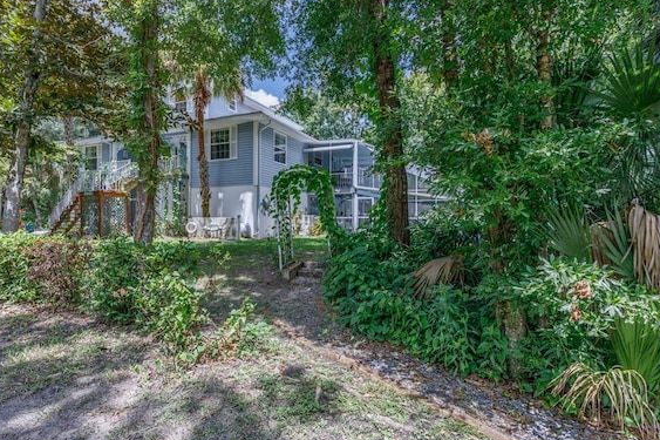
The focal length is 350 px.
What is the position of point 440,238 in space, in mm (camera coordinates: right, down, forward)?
(1653, 280, 5340)

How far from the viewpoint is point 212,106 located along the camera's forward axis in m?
16.7

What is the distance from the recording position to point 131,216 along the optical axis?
52.3 feet

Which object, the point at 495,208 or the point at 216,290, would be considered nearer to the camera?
the point at 495,208

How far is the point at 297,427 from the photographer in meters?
2.56

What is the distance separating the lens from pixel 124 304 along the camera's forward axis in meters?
4.33

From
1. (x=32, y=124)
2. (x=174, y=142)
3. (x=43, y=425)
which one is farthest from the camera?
(x=174, y=142)

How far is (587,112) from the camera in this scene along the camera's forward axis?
3.27 meters

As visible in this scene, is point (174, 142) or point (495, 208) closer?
point (495, 208)

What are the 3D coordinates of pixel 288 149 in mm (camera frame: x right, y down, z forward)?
(-2006, -3388, 16544)

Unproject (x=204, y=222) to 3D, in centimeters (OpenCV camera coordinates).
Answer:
(-502, 9, 1358)

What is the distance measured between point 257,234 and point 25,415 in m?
12.0

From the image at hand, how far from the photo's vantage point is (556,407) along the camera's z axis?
124 inches

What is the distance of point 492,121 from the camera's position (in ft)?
10.1

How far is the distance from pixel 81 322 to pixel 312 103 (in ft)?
21.6

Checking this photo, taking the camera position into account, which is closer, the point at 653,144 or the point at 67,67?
the point at 653,144

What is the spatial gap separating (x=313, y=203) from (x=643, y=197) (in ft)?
48.4

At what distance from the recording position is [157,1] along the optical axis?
5.36m

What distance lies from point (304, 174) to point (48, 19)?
251 inches

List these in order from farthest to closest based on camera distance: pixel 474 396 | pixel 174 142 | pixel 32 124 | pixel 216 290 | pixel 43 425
pixel 174 142, pixel 32 124, pixel 216 290, pixel 474 396, pixel 43 425

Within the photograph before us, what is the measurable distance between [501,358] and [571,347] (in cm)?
59

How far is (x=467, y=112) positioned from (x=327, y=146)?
580 inches

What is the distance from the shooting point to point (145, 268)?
4049 millimetres
